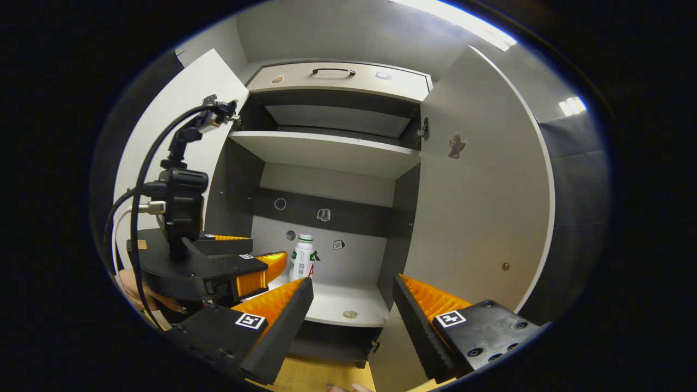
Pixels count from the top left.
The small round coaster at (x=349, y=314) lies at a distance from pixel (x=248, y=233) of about 45 centimetres.
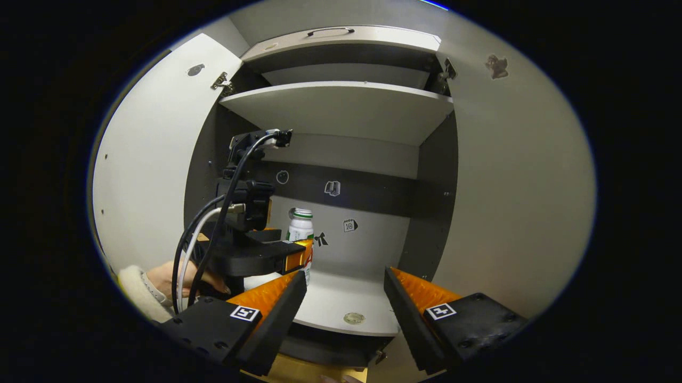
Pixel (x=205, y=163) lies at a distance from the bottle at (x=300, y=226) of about 28 centimetres.
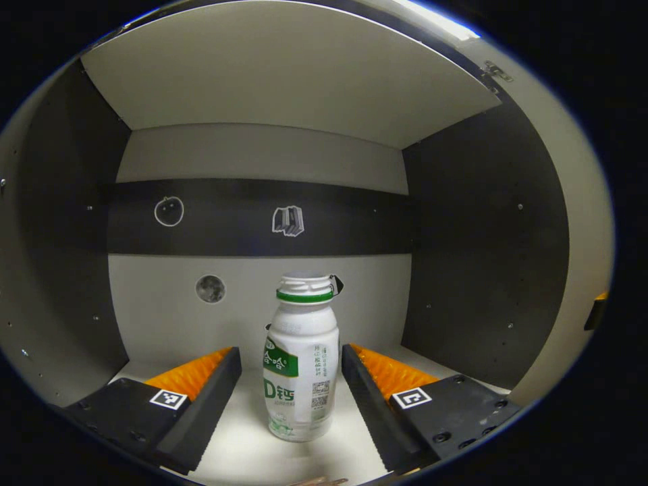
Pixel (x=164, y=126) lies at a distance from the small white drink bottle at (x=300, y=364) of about 38 centimetres.
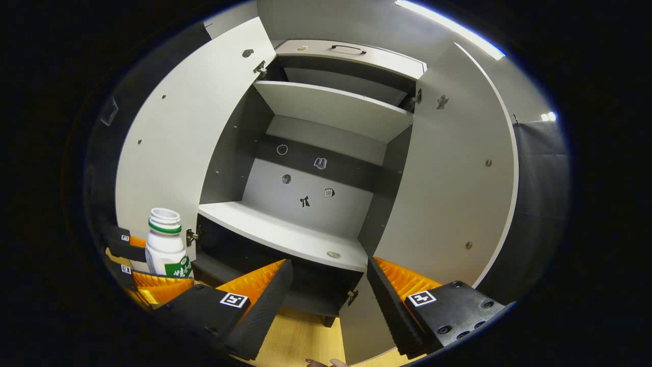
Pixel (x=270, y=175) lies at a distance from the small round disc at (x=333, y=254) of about 40 centimetres.
